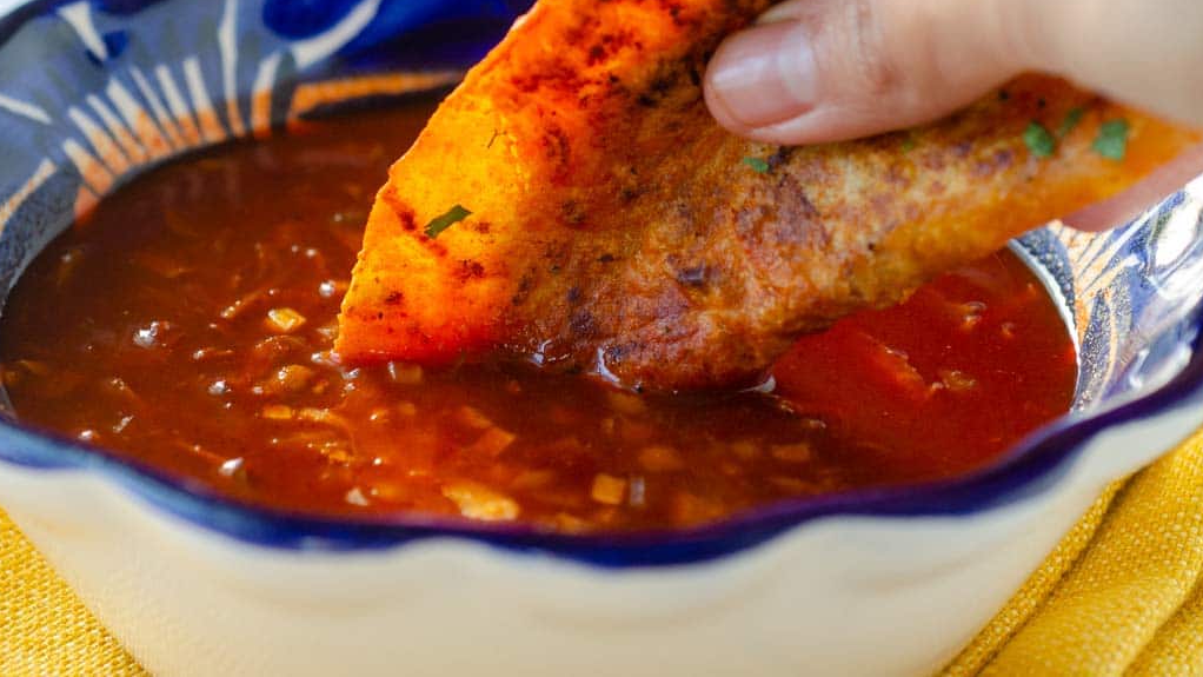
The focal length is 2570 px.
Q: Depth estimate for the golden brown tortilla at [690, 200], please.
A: 38.5cm.
